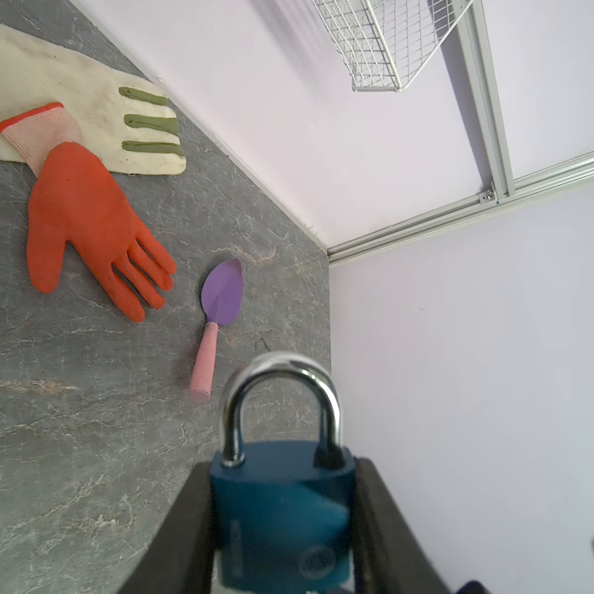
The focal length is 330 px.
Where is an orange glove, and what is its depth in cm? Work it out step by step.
Pixel: (79, 209)
Opposite edges: (26, 253), (120, 187)
Apparent size = √((120 - 26)² + (253 - 187)²) = 115 px
Actual size ≈ 11.5 cm
Depth = focal length × actual size / apparent size = 330 × 11.5 / 115 = 33.0 cm
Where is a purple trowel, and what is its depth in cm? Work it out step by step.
Pixel: (221, 295)
Opposite edges: (208, 398), (226, 260)
Apparent size = √((226 - 208)² + (398 - 260)²) = 139 px
Actual size ≈ 19.3 cm
Depth = focal length × actual size / apparent size = 330 × 19.3 / 139 = 45.8 cm
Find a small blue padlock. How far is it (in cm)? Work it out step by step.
Pixel: (284, 489)
Opposite edges: (210, 472), (354, 472)
Apparent size = 354 - 210 = 144 px
Actual size ≈ 3.5 cm
Depth = focal length × actual size / apparent size = 330 × 3.5 / 144 = 8.0 cm
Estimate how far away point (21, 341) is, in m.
0.287
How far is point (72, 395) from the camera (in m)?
0.309
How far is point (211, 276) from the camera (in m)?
0.477
